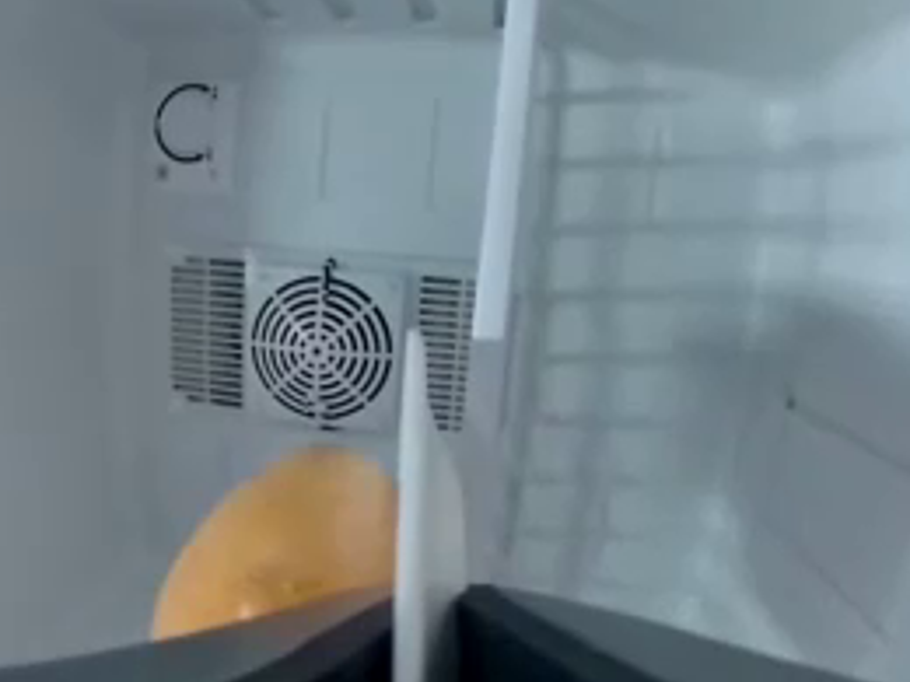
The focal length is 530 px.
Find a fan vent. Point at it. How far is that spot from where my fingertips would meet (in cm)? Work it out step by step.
Where the fingertips would meet: pixel (420, 569), depth ~ 10.7 cm
Fan vent: pixel (320, 330), depth ~ 28.5 cm
Ahead = object depth - fingertip depth = 28.5 - 10.7 = 17.8 cm
Right of the fingertips ~ -6.6 cm
Down from the fingertips ~ -4.8 cm
Distance = sqrt(ahead**2 + right**2 + down**2) = sqrt(17.8**2 + (-6.6)**2 + (-4.8)**2) = 19.6 cm
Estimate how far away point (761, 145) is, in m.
0.27
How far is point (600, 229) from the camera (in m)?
0.28
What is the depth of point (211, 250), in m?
0.28
